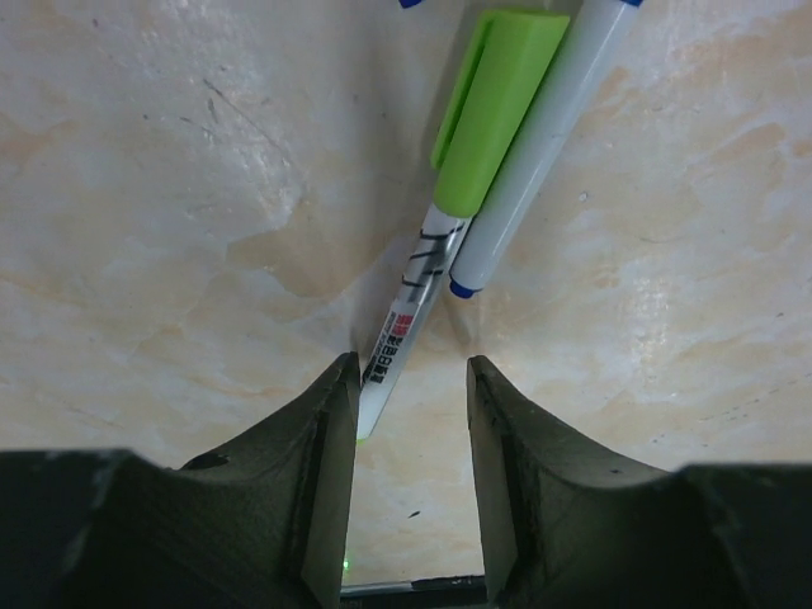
### What's the camera's distance to the white pen barrel @ (x=602, y=24)?
Options: 3.3 inches | 0.9 inches | 1.7 inches | 6.5 inches
3.3 inches

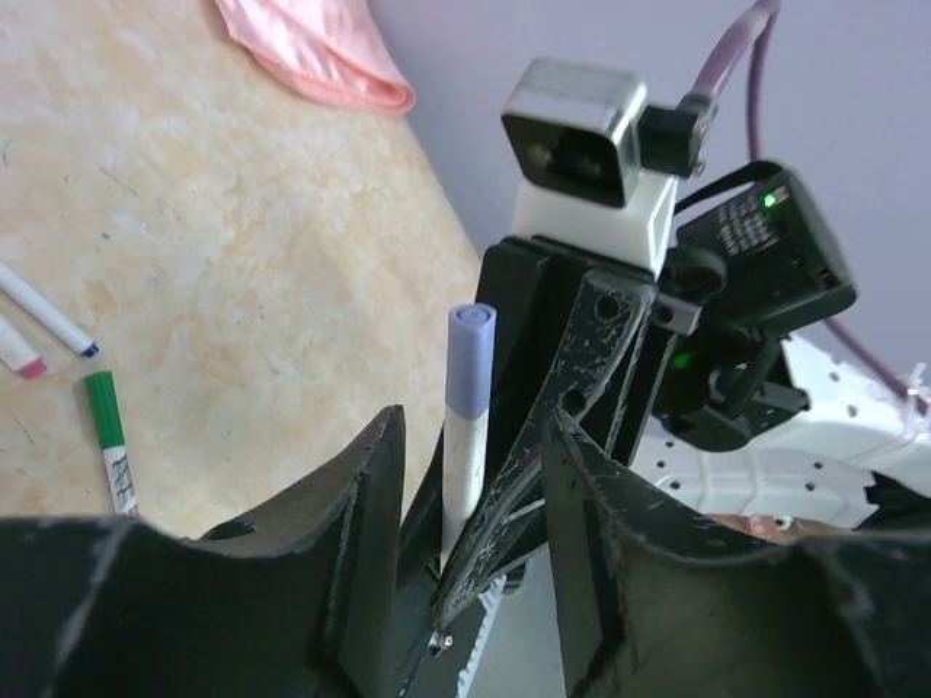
### What's the camera's distance to the pen @ (x=15, y=287)?
Options: 16.5 inches | 10.9 inches | 7.1 inches
10.9 inches

